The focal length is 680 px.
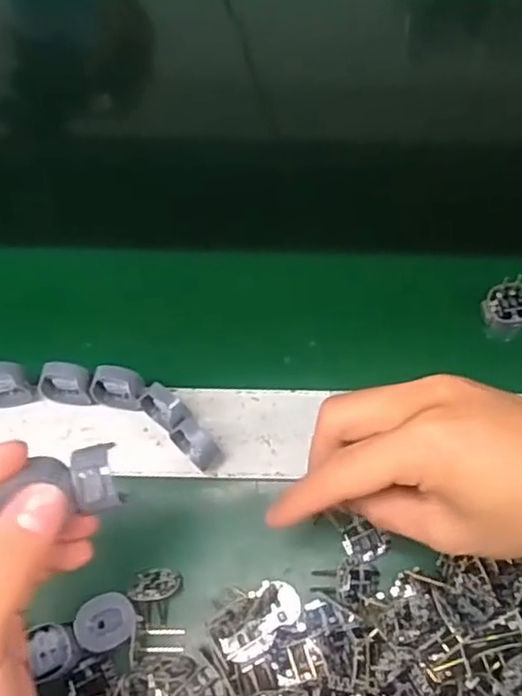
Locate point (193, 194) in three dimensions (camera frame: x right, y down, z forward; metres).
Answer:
(-0.095, -0.220, 1.026)

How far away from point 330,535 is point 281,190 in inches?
28.08

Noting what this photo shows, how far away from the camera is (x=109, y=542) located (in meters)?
0.358

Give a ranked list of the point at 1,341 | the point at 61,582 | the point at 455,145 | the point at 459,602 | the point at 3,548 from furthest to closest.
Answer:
the point at 455,145, the point at 1,341, the point at 61,582, the point at 459,602, the point at 3,548

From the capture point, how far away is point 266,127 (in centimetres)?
95.6

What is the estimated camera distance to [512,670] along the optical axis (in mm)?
282

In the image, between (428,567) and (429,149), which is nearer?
(428,567)

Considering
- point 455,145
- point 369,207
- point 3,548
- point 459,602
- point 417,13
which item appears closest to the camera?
point 3,548

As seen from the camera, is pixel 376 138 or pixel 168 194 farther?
pixel 168 194

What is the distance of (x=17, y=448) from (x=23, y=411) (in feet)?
0.479

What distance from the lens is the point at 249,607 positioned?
0.314 metres

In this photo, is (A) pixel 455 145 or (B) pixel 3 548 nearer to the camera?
(B) pixel 3 548

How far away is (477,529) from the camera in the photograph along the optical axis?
25.4 centimetres

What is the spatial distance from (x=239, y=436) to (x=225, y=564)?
2.64 inches

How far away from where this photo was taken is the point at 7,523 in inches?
8.91

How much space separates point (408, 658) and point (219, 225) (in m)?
0.813

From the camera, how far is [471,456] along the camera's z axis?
24.0 centimetres

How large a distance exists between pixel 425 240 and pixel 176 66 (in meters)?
0.415

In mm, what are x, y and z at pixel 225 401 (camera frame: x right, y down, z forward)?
(-18, 30, 378)

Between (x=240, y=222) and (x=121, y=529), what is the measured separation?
2.353 ft

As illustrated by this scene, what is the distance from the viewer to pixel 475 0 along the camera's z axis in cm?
67.7

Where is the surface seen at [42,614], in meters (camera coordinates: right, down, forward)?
(-0.107, 0.132, 0.342)

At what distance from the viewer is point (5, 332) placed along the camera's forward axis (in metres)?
0.543
